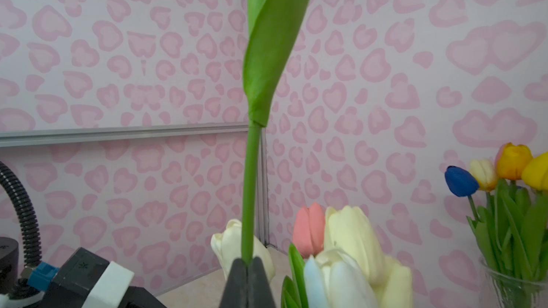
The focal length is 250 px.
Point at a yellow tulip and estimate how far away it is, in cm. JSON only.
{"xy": [517, 156], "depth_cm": 30.8}
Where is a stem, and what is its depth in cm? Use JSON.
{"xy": [253, 134], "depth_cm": 9.3}
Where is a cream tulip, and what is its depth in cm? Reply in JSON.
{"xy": [223, 242], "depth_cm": 15.4}
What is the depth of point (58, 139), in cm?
54.7
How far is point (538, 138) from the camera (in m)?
0.379
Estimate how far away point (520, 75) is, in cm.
39.3
